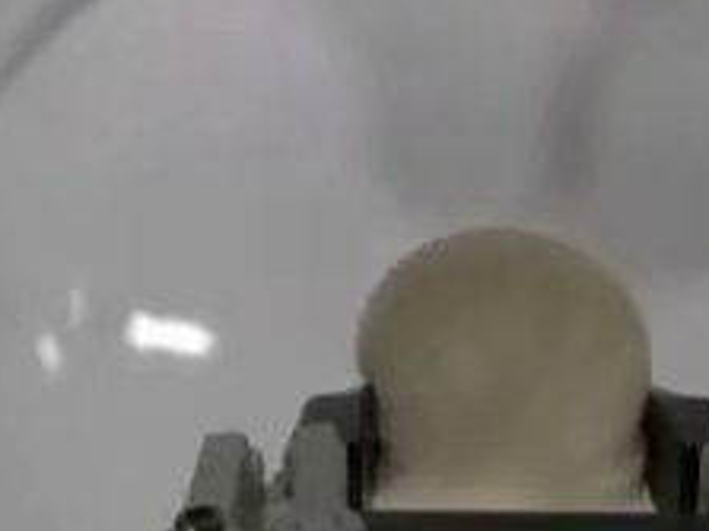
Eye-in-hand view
For this image, determine the depth of the baozi near (x=500, y=357). In cm, please.
~22.0 centimeters
How far off is the plate near (x=68, y=529) from whoever took this picture? In cm, please.
~34.8 centimeters
What's the distance from my viewpoint to the spot at pixel (x=49, y=84)? In cm, please.
~31.8 centimeters
Tell me if the spot at pixel (x=608, y=39) is beyond 70 centimeters from the camera.
no
camera to the spot at pixel (x=154, y=23) distance pls
In cm, please.
~31.5 centimeters
Can you tell how far the spot at pixel (x=249, y=128) is from the camera? In cm, please.
~33.0 centimeters
